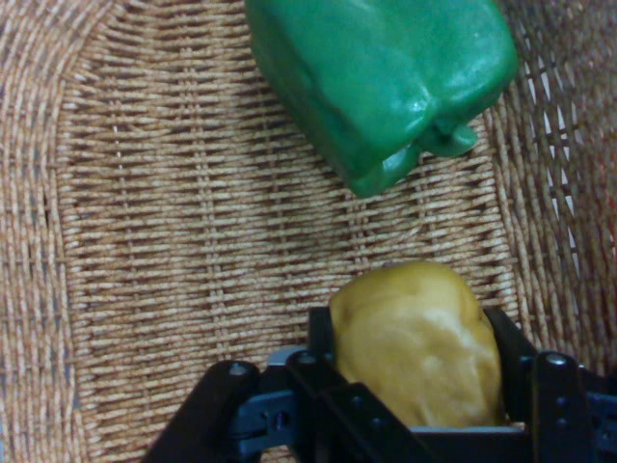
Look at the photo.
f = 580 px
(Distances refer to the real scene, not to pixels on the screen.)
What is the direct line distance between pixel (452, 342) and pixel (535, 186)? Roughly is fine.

3 in.

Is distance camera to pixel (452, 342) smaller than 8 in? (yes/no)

Yes.

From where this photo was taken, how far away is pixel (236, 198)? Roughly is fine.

9 in.

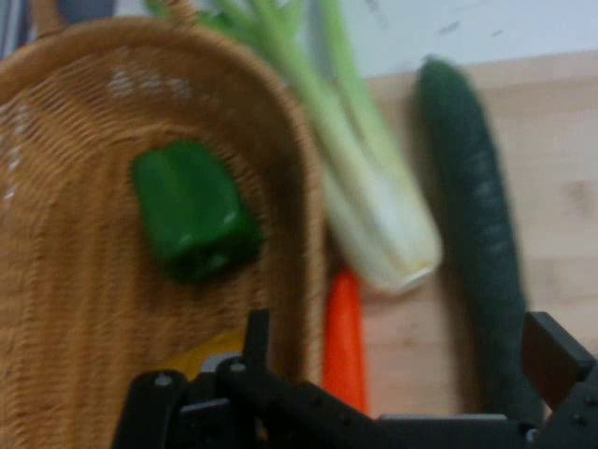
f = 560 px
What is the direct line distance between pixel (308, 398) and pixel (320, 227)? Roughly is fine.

7 in.

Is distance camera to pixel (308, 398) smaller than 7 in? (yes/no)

Yes.

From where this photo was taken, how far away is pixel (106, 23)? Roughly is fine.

14 in.

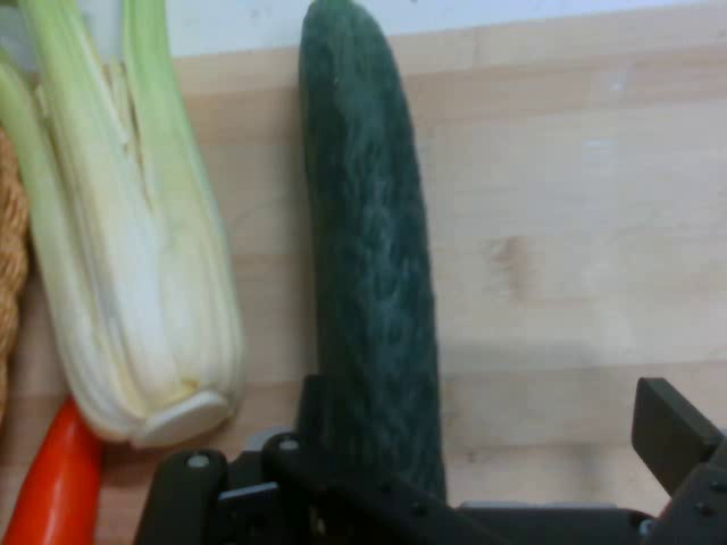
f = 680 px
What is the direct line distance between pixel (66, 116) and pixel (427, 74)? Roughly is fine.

5 in.

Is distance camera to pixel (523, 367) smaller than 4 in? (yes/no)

No.

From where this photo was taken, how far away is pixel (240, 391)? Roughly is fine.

9 in.

